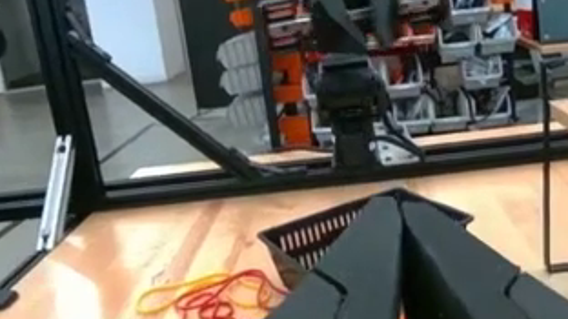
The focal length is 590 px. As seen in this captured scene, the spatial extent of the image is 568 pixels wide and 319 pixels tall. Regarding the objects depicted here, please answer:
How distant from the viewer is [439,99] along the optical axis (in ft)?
7.878

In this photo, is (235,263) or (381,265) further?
(235,263)

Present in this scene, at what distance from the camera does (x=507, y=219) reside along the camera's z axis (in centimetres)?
60.9

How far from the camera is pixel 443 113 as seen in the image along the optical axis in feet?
7.909

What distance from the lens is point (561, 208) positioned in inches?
24.06

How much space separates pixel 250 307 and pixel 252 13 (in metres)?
2.401

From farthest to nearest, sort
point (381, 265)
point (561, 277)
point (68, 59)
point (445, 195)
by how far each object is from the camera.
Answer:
1. point (68, 59)
2. point (445, 195)
3. point (561, 277)
4. point (381, 265)

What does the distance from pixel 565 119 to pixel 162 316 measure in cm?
37.6

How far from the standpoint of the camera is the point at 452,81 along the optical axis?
2.334 m

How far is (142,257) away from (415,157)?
0.368 meters

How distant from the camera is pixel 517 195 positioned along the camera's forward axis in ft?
2.167

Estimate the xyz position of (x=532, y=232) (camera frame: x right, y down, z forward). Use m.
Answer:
(0.247, 0.072, 0.569)

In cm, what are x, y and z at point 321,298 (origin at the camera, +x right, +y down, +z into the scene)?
(0.4, 1.5, 6.7)

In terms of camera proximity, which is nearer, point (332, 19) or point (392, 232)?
point (392, 232)

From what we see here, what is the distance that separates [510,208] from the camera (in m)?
0.632

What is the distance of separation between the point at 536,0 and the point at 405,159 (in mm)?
1693

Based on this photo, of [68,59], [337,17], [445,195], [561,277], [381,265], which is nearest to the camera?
[381,265]

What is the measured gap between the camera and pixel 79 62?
2.665 ft

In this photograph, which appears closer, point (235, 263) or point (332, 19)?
point (332, 19)

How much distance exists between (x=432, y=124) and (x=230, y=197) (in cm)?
169.9

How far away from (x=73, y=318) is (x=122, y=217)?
0.243 m

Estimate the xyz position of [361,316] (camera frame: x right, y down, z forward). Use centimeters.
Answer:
(0.8, 1.6, 6.3)

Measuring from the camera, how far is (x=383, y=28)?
559mm
